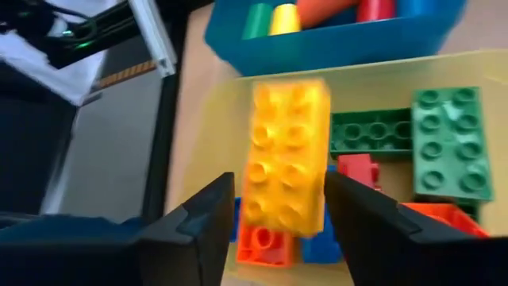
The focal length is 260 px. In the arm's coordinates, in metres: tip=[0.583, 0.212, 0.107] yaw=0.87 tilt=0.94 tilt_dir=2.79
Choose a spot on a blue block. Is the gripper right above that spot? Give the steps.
Blue block: at (321, 253)
Going straight down, the gripper lands at: (279, 186)
Offset right in the image ≈ 0.003 m
Offset up in the image ≈ -0.021 m
Image right, in the arm's axes = (cos(yaw), sin(yaw)) = (cos(0.87), sin(0.87)) = (0.645, 0.764)
Image up, in the arm's axes = (-sin(yaw), cos(yaw)) = (-0.764, 0.645)
Move = offset right * image right + offset up * image up = 0.003 * (0.645, 0.764) + (-0.021) * (-0.764, 0.645) = (0.018, -0.011) m
Goal = tip + move = (0.583, 0.212) + (0.018, -0.011) = (0.601, 0.201) m
Distance to move = sqrt(0.018^2 + (-0.011)^2) = 0.021 m
Lined up (within 0.02 m)? 0.021 >= 0.02, so no
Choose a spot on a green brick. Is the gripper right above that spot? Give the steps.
Green brick: at (450, 158)
Going straight down, the gripper lands at: (279, 186)
Offset right in the image ≈ 0.077 m
Offset up in the image ≈ 0.020 m
Image right, in the arm's axes = (cos(yaw), sin(yaw)) = (cos(0.87), sin(0.87)) = (0.645, 0.764)
Image up, in the arm's axes = (-sin(yaw), cos(yaw)) = (-0.764, 0.645)
Move = offset right * image right + offset up * image up = 0.077 * (0.645, 0.764) + 0.020 * (-0.764, 0.645) = (0.034, 0.072) m
Goal = tip + move = (0.583, 0.212) + (0.034, 0.072) = (0.617, 0.284) m
Distance to move = sqrt(0.034^2 + 0.072^2) = 0.080 m
Lined up (within 0.02 m)? 0.080 >= 0.02, so no
